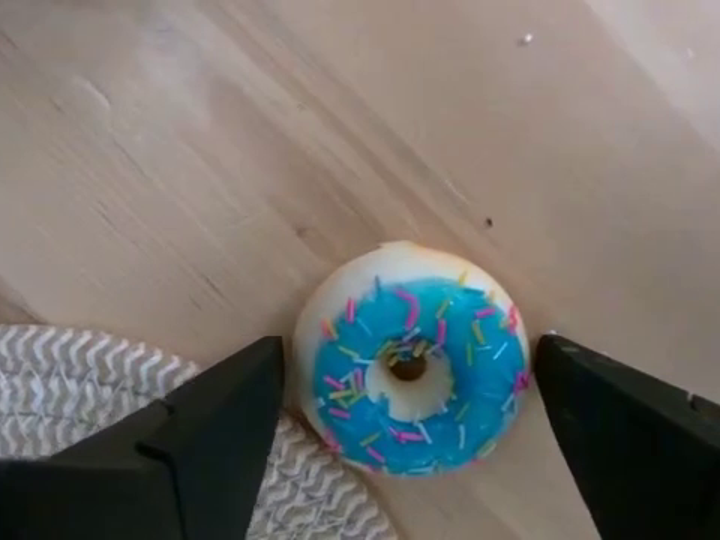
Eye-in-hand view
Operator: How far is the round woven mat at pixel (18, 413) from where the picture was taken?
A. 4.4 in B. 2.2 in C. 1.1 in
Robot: A.
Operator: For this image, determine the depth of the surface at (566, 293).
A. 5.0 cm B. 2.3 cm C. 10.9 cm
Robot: C.
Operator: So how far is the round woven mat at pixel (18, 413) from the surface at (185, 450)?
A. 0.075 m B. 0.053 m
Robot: A.
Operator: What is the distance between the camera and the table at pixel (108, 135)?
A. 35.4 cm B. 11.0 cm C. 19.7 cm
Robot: B.
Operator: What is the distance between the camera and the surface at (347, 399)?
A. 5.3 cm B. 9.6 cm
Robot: B.
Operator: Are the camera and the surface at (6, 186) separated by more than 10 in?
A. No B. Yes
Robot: A.
